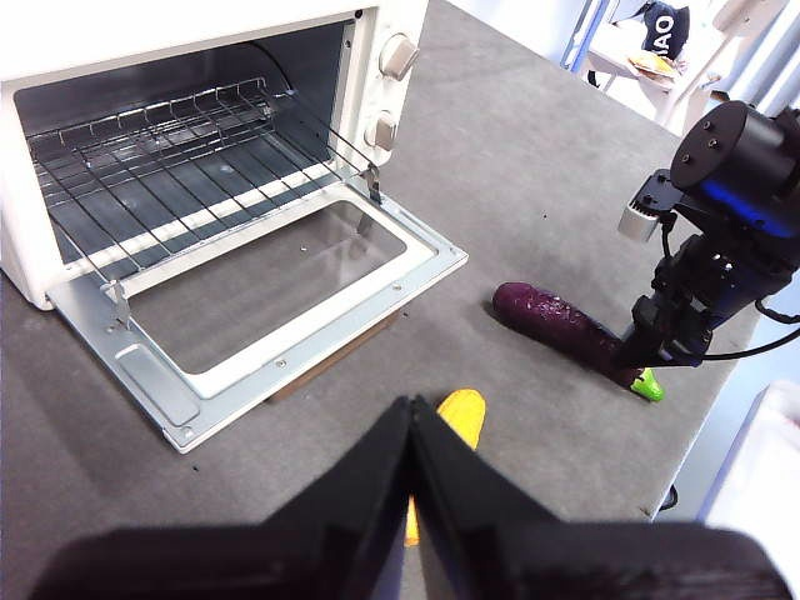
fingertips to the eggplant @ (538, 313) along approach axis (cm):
36.5
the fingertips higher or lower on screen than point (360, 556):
higher
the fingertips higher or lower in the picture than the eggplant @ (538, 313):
lower
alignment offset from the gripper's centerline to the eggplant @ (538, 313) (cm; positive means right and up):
+11.4, -11.7
